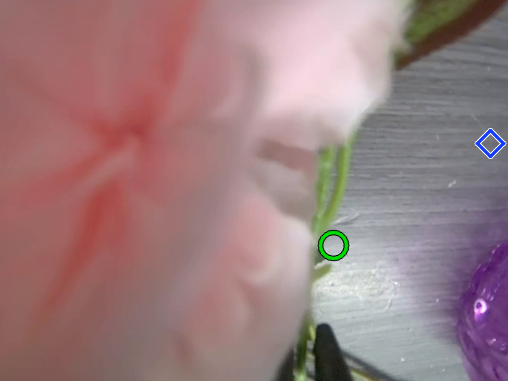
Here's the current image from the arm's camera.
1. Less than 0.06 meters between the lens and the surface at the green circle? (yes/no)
No.
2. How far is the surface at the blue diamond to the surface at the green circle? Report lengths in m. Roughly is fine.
0.09
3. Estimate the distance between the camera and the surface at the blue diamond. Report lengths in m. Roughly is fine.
0.11
